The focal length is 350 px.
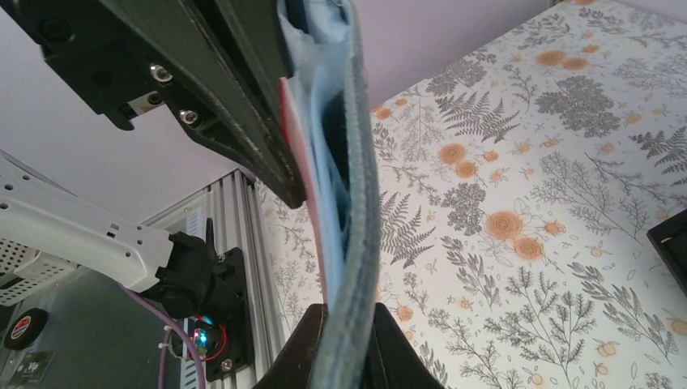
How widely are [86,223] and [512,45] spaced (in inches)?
27.34

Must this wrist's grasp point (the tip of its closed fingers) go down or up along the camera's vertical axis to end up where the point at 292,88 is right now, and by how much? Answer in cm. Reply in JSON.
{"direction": "up", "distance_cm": 6.3}

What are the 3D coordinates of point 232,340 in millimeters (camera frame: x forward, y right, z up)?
(473, -154, -196)

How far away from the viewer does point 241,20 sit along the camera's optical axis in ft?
0.303

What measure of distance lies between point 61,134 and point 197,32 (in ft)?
2.207

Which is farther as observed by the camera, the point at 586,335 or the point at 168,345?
the point at 168,345

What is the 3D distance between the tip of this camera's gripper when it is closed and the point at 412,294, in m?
0.348

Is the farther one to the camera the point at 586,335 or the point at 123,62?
the point at 586,335

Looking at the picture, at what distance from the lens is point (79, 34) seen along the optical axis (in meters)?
0.102

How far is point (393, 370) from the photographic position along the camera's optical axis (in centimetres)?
5.9

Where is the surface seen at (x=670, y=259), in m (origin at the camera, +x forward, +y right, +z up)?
(0.311, 0.294, -0.056)

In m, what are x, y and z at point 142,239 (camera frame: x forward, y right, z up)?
(0.393, -0.231, -0.048)

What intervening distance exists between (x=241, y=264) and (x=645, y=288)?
20.23 inches

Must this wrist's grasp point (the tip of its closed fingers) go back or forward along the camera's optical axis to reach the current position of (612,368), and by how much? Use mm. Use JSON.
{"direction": "forward", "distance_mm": 213}

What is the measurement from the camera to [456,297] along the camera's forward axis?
0.400 metres

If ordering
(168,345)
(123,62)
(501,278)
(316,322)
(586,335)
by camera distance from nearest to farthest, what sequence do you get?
(316,322), (123,62), (586,335), (501,278), (168,345)

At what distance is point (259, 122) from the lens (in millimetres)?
92

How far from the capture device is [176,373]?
0.492 meters

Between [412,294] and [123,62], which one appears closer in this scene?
[123,62]

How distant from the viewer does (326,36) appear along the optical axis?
0.099 metres

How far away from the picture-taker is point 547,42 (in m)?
0.590

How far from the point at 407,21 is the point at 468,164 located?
0.302m

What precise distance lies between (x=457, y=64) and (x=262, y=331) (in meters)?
0.571

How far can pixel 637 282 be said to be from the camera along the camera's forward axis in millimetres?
338

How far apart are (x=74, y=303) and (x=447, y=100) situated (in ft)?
2.676

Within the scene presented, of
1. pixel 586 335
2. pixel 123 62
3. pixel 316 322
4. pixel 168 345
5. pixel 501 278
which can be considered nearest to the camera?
pixel 316 322

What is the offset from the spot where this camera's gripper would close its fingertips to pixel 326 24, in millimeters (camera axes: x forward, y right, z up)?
(5, -7, 84)
